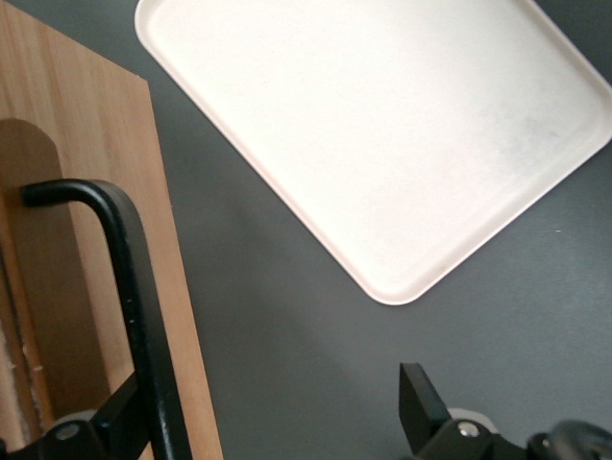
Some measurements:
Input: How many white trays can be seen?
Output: There is one white tray.
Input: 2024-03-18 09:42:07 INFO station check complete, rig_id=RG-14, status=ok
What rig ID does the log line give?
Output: RG-14
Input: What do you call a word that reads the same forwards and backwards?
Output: It is called a palindrome.
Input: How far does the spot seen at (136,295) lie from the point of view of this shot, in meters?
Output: ~0.124 metres
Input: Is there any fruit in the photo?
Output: No, there isn't any.
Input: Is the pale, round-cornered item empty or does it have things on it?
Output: It is empty.
